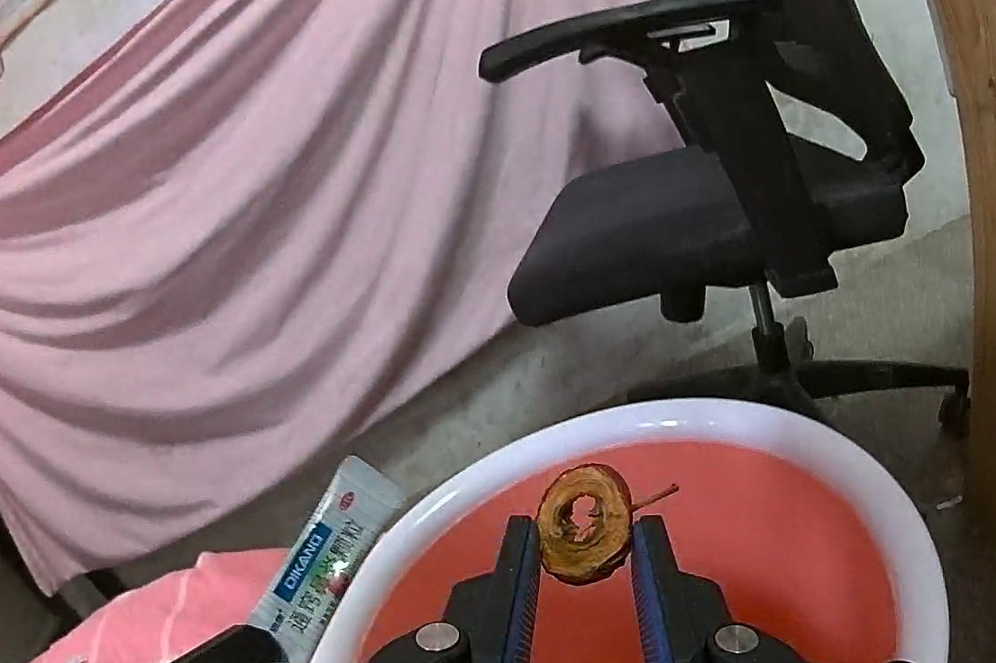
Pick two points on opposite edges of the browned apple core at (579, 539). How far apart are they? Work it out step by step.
Real size ≈ 2.8 cm
Opposite edges: (569, 583), (599, 463)
Size in the image = √((599 - 569)² + (583 - 463)²) = 124 px
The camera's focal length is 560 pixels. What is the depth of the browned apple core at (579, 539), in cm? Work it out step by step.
Distance from the camera = focal length × real size / size in the image = 560 × 2.8 / 124 = 12.6 cm
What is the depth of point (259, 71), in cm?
72.6
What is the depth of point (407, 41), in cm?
77.8
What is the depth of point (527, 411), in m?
1.17
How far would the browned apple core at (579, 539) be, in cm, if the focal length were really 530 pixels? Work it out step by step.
Distance from the camera = focal length × real size / size in the image = 530 × 2.8 / 124 = 12.0 cm
